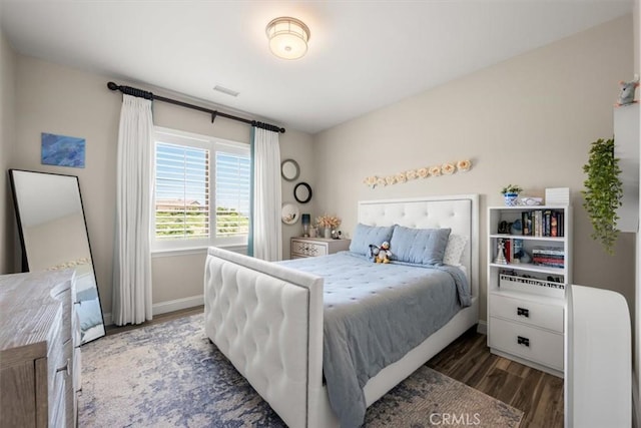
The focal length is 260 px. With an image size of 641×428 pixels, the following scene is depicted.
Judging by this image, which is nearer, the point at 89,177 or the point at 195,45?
the point at 195,45

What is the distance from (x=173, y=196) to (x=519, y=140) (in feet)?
12.3

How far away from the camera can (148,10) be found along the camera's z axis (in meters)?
1.85

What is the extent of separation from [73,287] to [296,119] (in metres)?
3.27

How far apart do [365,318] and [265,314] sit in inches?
22.3

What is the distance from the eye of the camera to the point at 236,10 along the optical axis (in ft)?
6.06

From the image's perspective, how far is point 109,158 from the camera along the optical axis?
278 cm

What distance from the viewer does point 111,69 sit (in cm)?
260

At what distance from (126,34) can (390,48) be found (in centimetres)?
217

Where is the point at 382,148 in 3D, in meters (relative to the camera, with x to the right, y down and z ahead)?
(0.84, -0.89, 3.55)

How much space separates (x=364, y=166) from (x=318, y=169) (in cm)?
102

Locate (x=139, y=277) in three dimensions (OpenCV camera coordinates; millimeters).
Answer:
(-1944, 679, 2797)

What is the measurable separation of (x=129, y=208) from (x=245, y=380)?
7.08ft

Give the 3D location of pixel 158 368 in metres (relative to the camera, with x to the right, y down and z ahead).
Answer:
(-1.22, 1.17, 1.97)

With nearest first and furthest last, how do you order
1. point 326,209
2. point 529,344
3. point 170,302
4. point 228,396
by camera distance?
point 228,396, point 529,344, point 170,302, point 326,209

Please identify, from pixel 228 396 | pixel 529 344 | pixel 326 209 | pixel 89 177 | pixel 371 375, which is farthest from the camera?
pixel 326 209

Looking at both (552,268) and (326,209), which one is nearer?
(552,268)

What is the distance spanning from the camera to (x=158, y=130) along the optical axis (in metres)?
3.08

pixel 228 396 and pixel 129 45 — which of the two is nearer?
pixel 228 396

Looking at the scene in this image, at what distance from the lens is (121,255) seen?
2.71 m

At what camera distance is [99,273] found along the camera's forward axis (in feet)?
8.91

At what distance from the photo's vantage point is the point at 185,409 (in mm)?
1567

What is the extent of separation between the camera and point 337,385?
1250 millimetres
